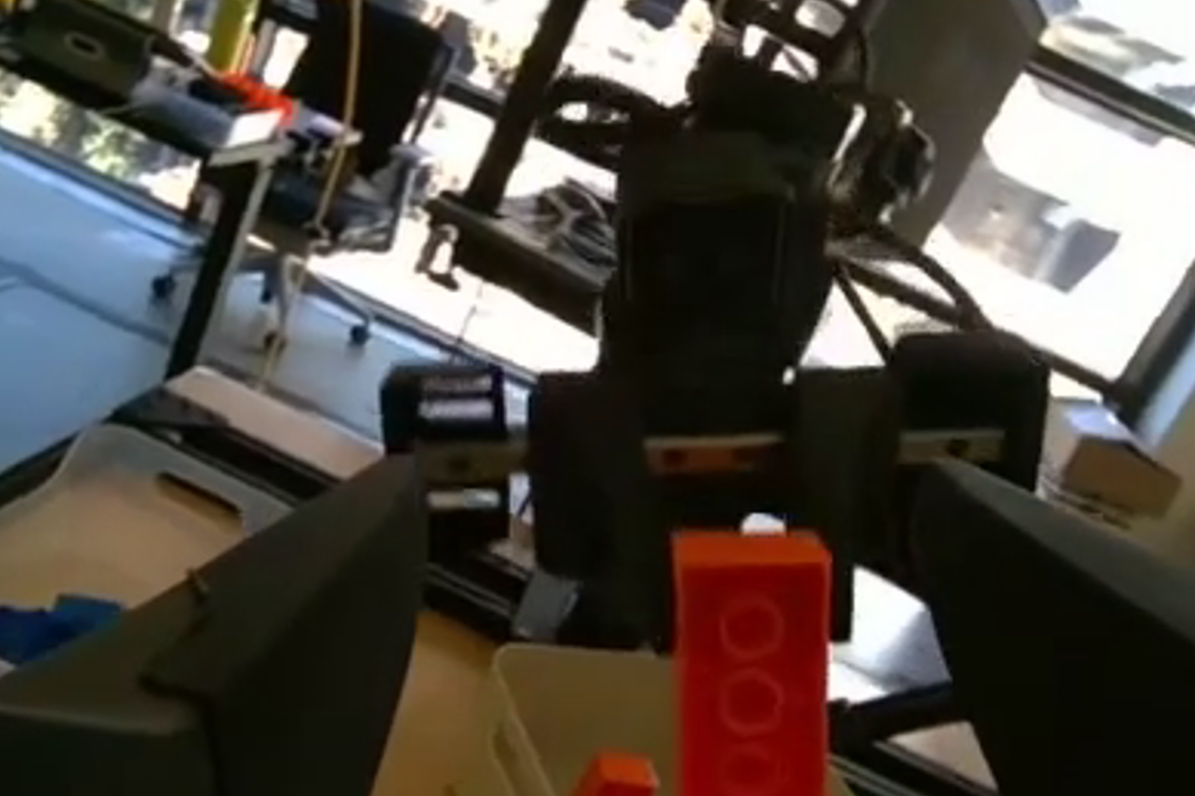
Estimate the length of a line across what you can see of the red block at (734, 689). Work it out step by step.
Real size ≈ 2.8 cm
Edge pixels: (677, 689), (824, 689)
Size in the image = 824 - 677 = 147 px
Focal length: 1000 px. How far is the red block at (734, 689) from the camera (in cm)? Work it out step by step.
Depth = focal length × real size / size in the image = 1000 × 2.8 / 147 = 19.0 cm
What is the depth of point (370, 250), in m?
3.233
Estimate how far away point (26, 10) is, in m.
1.965
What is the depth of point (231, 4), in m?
2.155
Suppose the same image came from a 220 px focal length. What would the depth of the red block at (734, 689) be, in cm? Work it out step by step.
Depth = focal length × real size / size in the image = 220 × 2.8 / 147 = 4.2 cm
